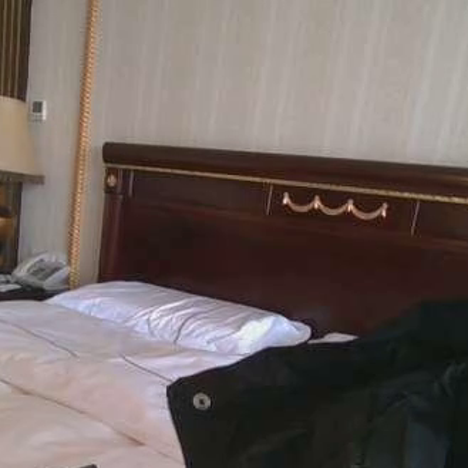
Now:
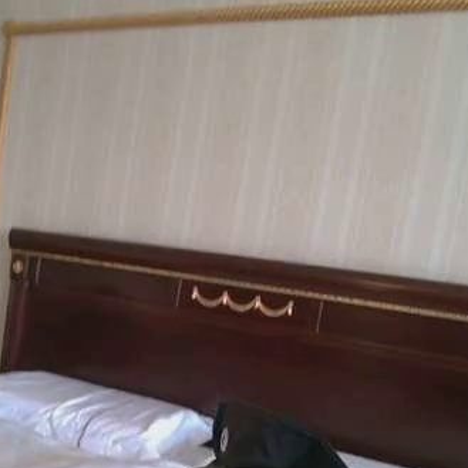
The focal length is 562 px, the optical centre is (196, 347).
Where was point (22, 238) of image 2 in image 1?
[114, 152]
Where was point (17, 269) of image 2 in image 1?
[111, 183]
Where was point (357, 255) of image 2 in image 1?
[459, 150]
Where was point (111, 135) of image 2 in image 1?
[200, 39]
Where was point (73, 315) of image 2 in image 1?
[165, 225]
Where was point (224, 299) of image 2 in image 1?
[315, 204]
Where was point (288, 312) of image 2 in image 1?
[381, 214]
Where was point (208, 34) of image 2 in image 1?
out of view
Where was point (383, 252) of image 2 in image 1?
out of view
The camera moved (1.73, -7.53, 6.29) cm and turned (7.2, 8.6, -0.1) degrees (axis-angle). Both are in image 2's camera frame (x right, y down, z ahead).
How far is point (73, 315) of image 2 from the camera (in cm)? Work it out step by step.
Same point in image 1: (165, 225)
Lens distortion: small
Corrected for the turn = (165, 225) rotated by (-7.2, -8.6, 0.1) degrees = (81, 296)
Parallax in y = 296 - 315 = -19 px
Pixels from centre = 296 - 347 = -51 px
Depth = (focal length · move down - pixels from centre · move ahead) / parallax = (562 · (-7.53) - (-51) · 6.29) / (-19) = (-4231.86 - (-320.79)) / (-19) = -3911.07 / (-19) = 205.8 cm
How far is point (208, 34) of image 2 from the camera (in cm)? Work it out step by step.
Same point in image 1: out of view, so can't triangulate
Estimated depth ≈ 188.3 cm
